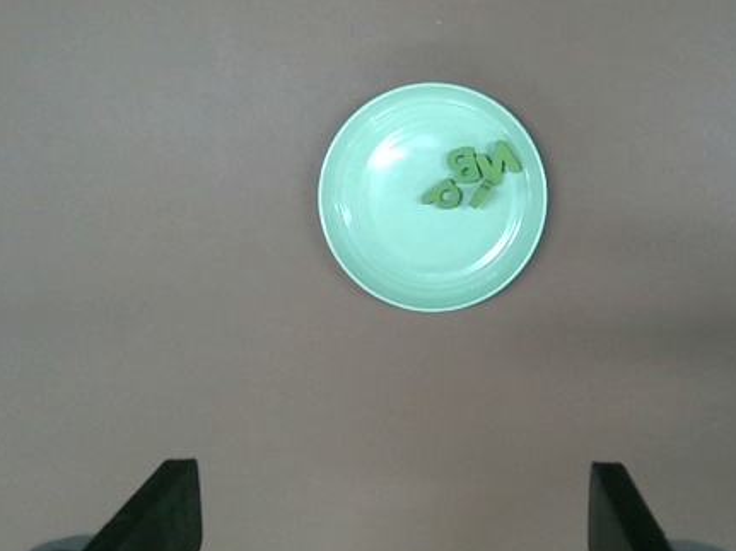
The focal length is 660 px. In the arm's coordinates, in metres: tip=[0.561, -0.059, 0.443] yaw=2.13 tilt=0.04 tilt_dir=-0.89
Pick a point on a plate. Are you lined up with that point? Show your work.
Plate: pixel (424, 251)
Going straight down, the gripper lands at: (444, 272)
Error right in the image ≈ -0.019 m
Error up in the image ≈ 0.019 m
Image right, in the arm's axes = (cos(yaw), sin(yaw)) = (cos(2.13), sin(2.13)) = (-0.531, 0.848)
Image up, in the arm's axes = (-sin(yaw), cos(yaw)) = (-0.848, -0.531)
Move = error right × image right + error up × image up = -0.019 × (-0.531, 0.848) + 0.019 × (-0.848, -0.531) = (-0.006, -0.026) m
New position = tip + move = (0.561, -0.059) + (-0.006, -0.026) = (0.555, -0.085) m
Distance to move = √((-0.006)² + (-0.026)²) = 0.027 m
Lined up (within 0.02 m)? 0.027 ≥ 0.02, so no
